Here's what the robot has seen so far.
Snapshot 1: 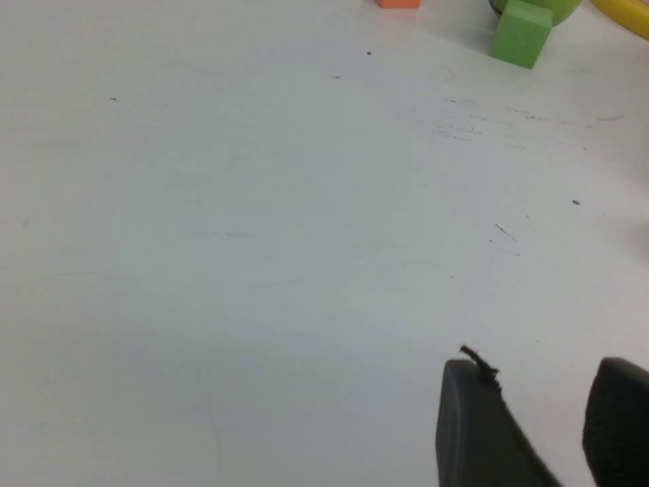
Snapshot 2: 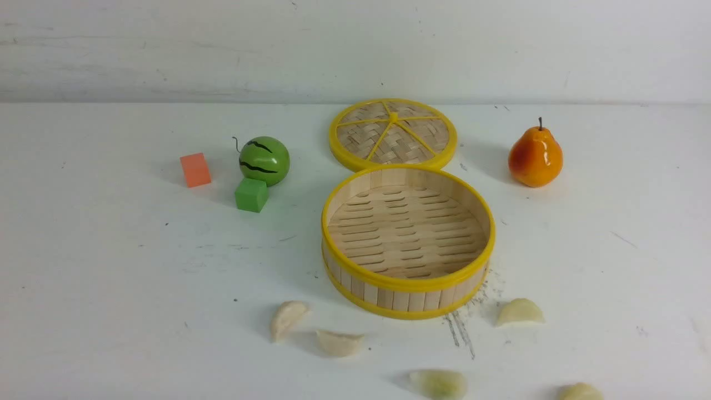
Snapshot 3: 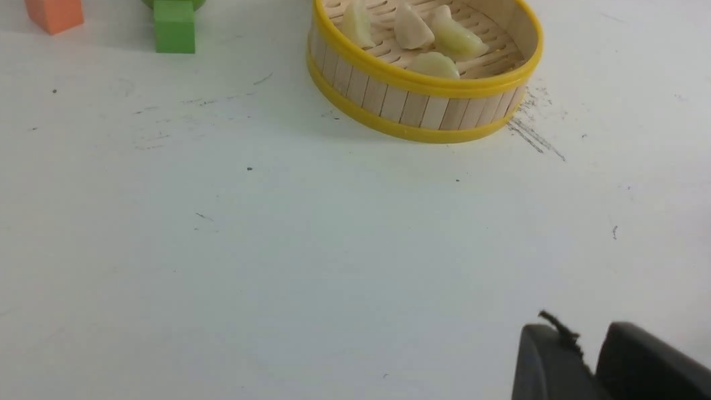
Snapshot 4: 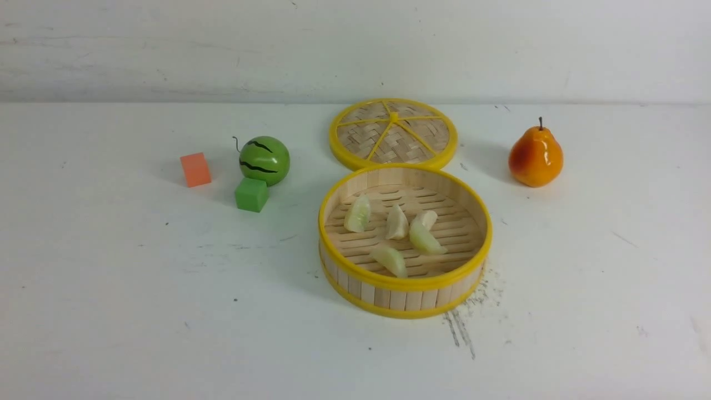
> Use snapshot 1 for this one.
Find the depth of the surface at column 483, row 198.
roughly 34.0 cm
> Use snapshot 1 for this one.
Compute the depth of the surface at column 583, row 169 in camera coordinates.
roughly 38.3 cm
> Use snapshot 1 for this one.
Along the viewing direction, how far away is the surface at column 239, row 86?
roughly 37.0 cm
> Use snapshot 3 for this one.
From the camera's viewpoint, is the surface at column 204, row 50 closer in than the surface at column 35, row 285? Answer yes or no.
no
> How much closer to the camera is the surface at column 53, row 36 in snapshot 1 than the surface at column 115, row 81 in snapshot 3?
15.9 cm
